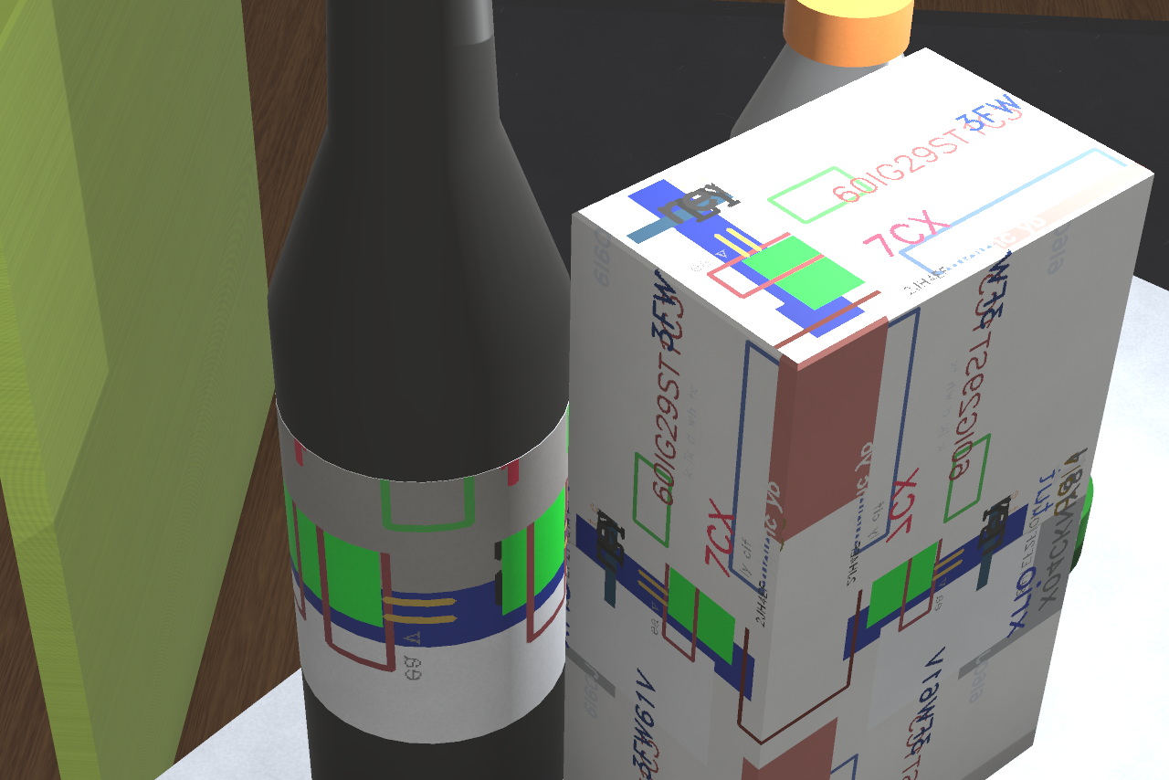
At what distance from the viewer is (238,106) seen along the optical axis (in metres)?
2.566

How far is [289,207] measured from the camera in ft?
10.553

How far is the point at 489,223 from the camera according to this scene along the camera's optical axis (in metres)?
0.411

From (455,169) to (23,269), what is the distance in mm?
1416

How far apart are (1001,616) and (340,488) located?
14.9 cm

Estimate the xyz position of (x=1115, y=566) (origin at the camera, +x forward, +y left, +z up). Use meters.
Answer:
(0.582, -0.138, -0.046)

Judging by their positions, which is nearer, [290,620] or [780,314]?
[780,314]

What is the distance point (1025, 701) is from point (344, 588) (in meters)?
0.166

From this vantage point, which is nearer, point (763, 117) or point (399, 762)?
point (399, 762)

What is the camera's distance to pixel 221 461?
2.573 meters

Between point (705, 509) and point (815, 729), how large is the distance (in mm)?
61

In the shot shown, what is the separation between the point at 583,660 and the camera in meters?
0.484

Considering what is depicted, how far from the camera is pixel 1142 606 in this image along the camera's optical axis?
57.1 cm

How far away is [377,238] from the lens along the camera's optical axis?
0.407 metres

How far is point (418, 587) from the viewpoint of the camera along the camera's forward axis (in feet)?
1.472

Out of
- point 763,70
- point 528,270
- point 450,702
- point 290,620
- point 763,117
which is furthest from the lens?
point 290,620

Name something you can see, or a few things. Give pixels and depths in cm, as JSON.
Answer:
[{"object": "box", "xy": [838, 435], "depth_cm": 40.0}]

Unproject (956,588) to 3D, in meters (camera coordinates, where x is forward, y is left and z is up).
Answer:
(0.463, -0.077, -0.041)
